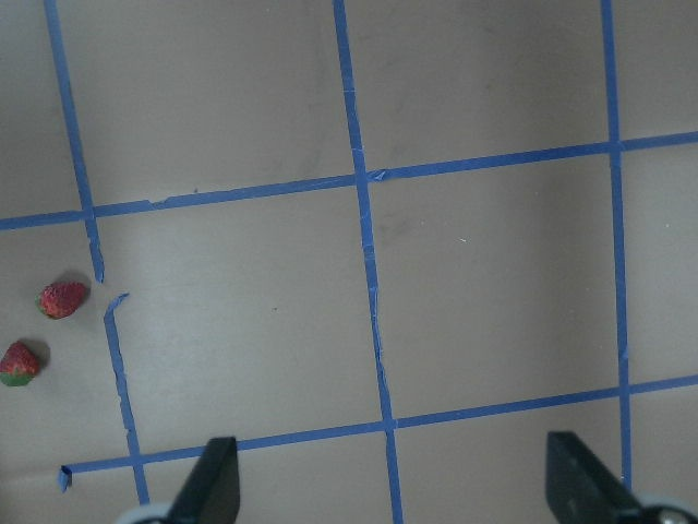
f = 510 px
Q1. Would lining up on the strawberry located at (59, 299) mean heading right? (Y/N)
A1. N

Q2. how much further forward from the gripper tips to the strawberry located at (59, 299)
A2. Roughly 27.0 cm

